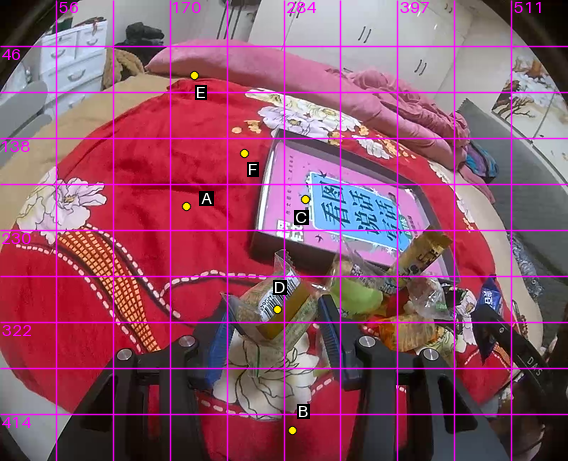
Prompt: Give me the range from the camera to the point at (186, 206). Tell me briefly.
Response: I'd say 8.5in.

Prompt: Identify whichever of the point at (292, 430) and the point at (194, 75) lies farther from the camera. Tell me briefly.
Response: the point at (194, 75)

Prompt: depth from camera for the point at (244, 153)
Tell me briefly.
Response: Estimated at 11.6in.

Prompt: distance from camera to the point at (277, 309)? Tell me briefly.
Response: It's 3.8in away.

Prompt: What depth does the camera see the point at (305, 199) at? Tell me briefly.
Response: I'd say 10.9in.

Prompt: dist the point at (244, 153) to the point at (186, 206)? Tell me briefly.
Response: approx 5.1in

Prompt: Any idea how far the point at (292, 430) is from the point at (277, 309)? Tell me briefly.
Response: About 4.3in apart.

